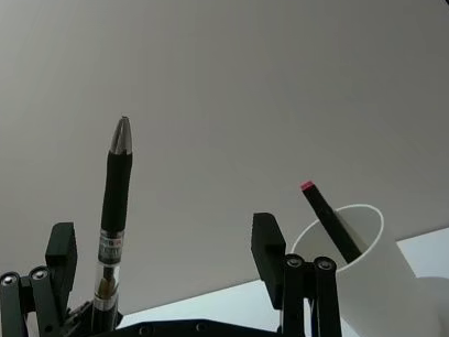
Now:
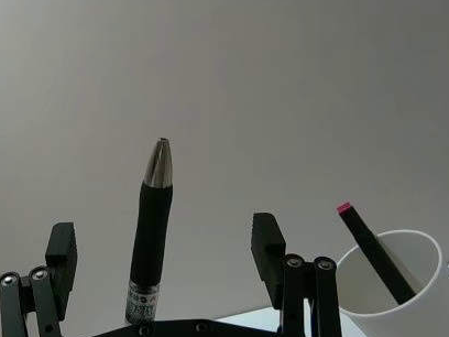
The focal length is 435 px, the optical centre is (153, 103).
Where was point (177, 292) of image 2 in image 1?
[165, 269]
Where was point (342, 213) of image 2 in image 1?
[305, 190]
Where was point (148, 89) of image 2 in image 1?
[135, 81]
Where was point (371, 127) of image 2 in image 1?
[335, 114]
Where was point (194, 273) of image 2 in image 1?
[180, 251]
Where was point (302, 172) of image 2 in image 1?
[275, 155]
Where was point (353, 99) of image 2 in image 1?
[319, 89]
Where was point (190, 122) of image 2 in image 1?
[174, 111]
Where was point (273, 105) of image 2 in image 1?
[248, 94]
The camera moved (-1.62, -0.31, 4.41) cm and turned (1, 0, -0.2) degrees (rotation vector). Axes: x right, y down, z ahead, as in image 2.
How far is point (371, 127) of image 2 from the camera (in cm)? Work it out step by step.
Match in image 1: (335, 114)
Lens distortion: small
Without the rotation = (335, 114) rotated by (-1, 0, 0.2) degrees = (335, 122)
Disparity in x = 335 - 371 = -36 px
Pixels from centre = 335 - 153 = 182 px
Depth = (focal length * move right - pixels from centre * move ahead) / disparity = (435 * (-1.62) - 182 * 4.41) / (-36) = (-704.7 - 802.62) / (-36) = -1507.32 / (-36) = 41.9 cm
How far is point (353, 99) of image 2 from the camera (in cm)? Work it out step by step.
Match in image 1: (319, 89)
Lens distortion: small
Without the rotation = (319, 89) rotated by (-1, 0, 0.2) degrees = (319, 97)
Disparity in x = 319 - 353 = -34 px
Pixels from centre = 319 - 153 = 166 px
Depth = (focal length * move right - pixels from centre * move ahead) / disparity = (435 * (-1.62) - 166 * 4.41) / (-34) = (-704.7 - 732.06) / (-34) = -1436.76 / (-34) = 42.3 cm
